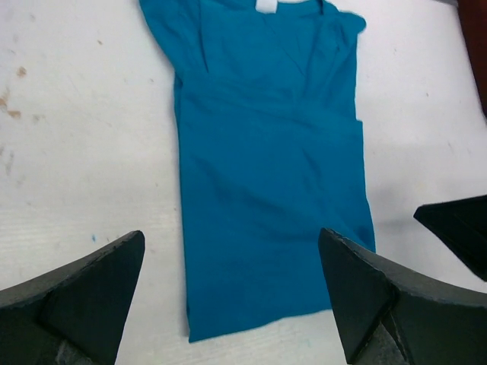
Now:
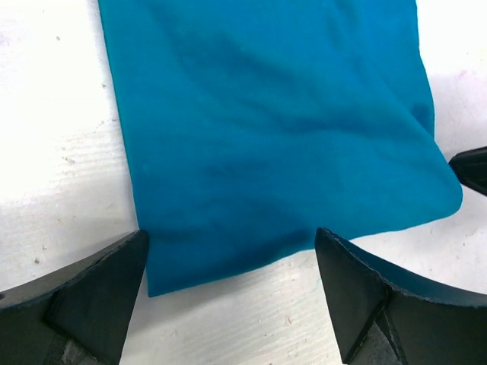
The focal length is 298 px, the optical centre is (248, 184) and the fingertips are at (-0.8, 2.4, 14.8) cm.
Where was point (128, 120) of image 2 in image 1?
[188, 229]
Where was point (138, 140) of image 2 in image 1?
[192, 240]
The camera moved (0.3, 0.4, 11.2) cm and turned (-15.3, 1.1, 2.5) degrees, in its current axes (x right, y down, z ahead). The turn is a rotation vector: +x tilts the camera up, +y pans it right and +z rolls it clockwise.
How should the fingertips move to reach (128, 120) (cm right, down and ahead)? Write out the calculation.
Match in image 1: (188, 229)
Lens distortion: small
Without the rotation = (188, 229) rotated by (15.3, -1.1, -2.5) degrees = (183, 152)
Parallax in x = 183 - 128 = 55 px
Pixels from centre = 183 - 248 = -65 px
Depth = (focal length * move right - pixels from centre * move ahead) / parallax = (298 * 0.3 - (-65) * 11.2) / 55 = (89.4 - (-728)) / 55 = 817.4 / 55 = 14.9 cm
Right of the camera = (x - centre x) * depth / focal length = (128 - 248) * 14.9 / 298 = -6.0 cm
Down from the camera = (y - centre y) * depth / focal length = (120 - 184) * 14.9 / 298 = -3.2 cm
Offset = (right, down, depth) - fingertips = (-6.0, -3.2, 14.9) - (-0.8, 2.4, 14.8) = (-5.2, -5.6, 0.1) cm
Between the fingers? no
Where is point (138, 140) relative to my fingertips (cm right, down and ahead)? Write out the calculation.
Match in image 1: (192, 240)
Lens distortion: small
Without the rotation = (192, 240) rotated by (15.3, -1.1, -2.5) degrees = (188, 162)
Parallax in x = 188 - 138 = 50 px
Pixels from centre = 188 - 248 = -60 px
Depth = (focal length * move right - pixels from centre * move ahead) / parallax = (298 * 0.3 - (-60) * 11.2) / 50 = (89.4 - (-672)) / 50 = 761.4 / 50 = 15.2 cm
Right of the camera = (x - centre x) * depth / focal length = (138 - 248) * 15.2 / 298 = -5.6 cm
Down from the camera = (y - centre y) * depth / focal length = (140 - 184) * 15.2 / 298 = -2.2 cm
Offset = (right, down, depth) - fingertips = (-5.6, -2.2, 15.2) - (-0.8, 2.4, 14.8) = (-4.8, -4.6, 0.4) cm
Between the fingers? no
